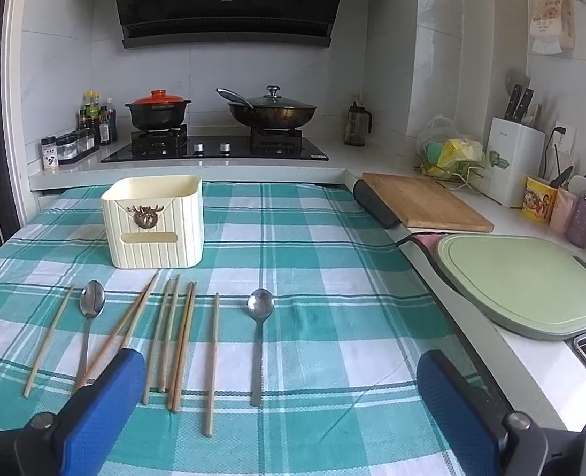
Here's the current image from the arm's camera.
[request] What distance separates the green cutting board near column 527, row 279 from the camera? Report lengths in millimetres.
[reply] 419 millimetres
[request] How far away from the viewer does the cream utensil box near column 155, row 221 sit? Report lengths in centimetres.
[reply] 47.8 centimetres
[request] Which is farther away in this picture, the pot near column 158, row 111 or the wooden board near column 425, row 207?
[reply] the pot
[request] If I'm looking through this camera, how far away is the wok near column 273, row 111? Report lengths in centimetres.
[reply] 103.1 centimetres
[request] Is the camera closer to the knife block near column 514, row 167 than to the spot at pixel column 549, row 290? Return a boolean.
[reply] false
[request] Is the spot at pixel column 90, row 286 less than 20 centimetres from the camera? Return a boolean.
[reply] false
